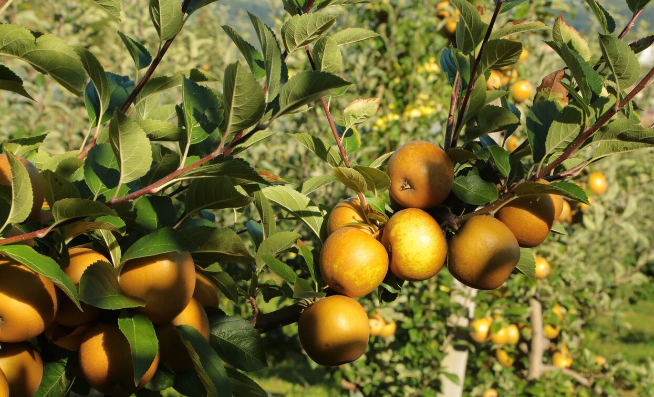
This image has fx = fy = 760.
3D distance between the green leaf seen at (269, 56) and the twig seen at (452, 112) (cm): 23.3
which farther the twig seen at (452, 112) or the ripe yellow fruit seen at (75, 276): twig
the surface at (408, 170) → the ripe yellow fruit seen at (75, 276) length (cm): 34.2
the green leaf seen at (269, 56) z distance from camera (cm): 67.8
